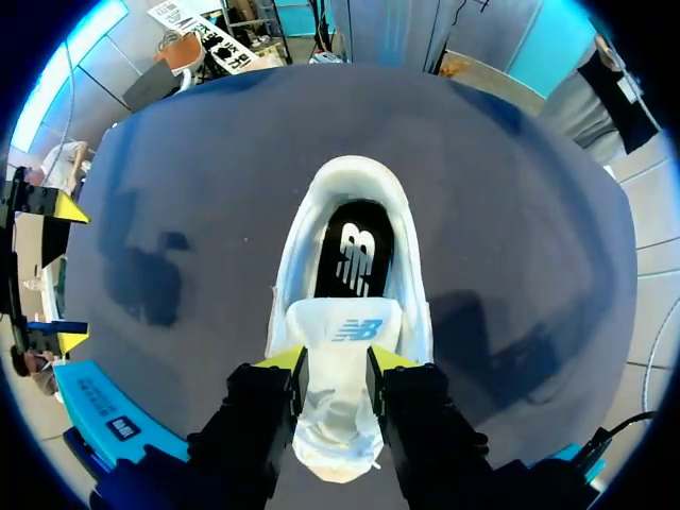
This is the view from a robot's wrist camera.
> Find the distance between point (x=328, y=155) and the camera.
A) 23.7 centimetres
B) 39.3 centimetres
A)
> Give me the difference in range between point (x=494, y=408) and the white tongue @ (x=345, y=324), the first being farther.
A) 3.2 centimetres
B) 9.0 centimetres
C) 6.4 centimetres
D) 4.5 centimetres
C)
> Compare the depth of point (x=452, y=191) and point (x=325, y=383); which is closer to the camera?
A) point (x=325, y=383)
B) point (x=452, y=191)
A)
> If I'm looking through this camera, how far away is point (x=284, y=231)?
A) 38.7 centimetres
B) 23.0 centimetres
B)
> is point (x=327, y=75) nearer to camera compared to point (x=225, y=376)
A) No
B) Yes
A)
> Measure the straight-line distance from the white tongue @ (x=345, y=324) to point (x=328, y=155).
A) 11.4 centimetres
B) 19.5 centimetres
B)
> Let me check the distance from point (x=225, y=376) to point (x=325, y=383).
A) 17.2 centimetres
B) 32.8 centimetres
A)
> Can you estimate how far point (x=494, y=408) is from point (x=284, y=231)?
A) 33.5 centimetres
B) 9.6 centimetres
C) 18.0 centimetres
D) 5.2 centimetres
A)
